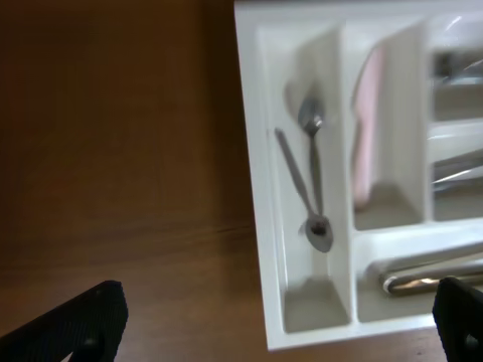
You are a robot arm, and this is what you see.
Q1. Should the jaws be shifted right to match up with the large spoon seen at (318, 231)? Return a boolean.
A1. True

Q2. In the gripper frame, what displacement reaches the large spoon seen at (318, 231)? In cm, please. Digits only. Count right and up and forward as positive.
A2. +4.0, -14.1, +23.6

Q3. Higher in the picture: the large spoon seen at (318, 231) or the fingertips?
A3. The large spoon seen at (318, 231)

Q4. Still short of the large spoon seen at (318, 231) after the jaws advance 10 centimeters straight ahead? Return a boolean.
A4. True

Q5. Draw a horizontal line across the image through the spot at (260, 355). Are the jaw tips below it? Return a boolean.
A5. False

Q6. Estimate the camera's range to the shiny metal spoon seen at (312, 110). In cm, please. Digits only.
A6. 34.8

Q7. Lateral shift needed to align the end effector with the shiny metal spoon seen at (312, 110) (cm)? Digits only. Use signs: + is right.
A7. +3.2

